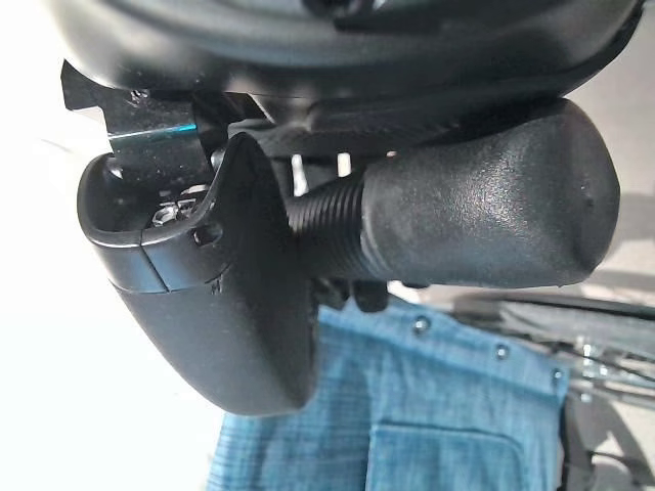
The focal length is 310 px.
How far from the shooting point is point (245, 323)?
0.220ft

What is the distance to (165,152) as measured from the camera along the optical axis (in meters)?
0.055

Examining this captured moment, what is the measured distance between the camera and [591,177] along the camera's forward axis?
0.059 metres

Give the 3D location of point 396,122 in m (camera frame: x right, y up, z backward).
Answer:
(0.014, 0.026, -0.061)

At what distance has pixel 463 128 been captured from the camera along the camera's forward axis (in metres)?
0.064

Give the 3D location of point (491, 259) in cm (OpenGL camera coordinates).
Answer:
(3.3, -0.1, -6.2)

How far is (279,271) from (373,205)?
0.087 feet

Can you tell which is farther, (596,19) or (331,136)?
(331,136)

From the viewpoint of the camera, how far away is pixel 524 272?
2.40 inches

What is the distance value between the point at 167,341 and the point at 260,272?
0.027m

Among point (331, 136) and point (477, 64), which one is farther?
point (331, 136)

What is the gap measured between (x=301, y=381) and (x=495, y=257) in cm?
6.0

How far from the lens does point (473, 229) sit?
60mm

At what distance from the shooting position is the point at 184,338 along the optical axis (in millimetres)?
69

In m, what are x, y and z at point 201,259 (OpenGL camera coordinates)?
(-0.023, -0.001, -0.056)

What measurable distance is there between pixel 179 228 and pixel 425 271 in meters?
0.051

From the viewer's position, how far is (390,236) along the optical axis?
70 millimetres

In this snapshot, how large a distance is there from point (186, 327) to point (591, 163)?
8.8cm

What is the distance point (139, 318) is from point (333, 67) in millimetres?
63

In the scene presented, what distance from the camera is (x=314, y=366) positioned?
0.314 ft
